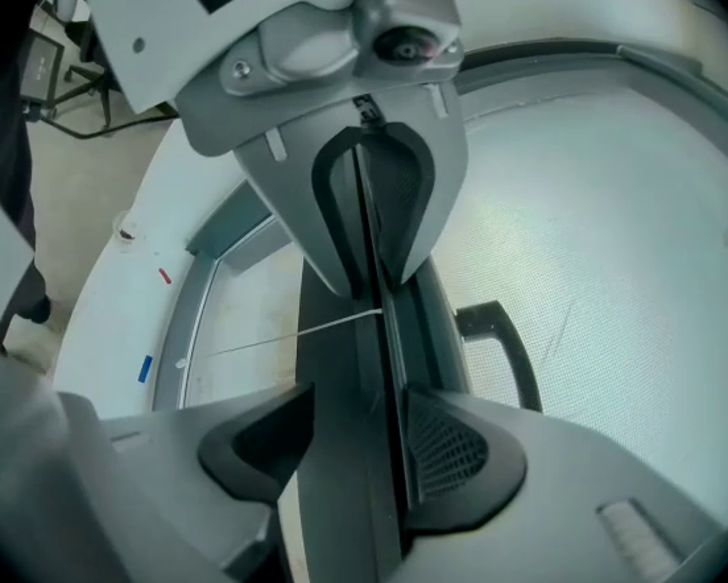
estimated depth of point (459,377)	9.0 cm
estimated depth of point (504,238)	18.2 cm
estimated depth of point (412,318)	11.1 cm
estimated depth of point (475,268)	18.6 cm
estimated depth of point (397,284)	11.6 cm
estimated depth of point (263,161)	6.1 cm
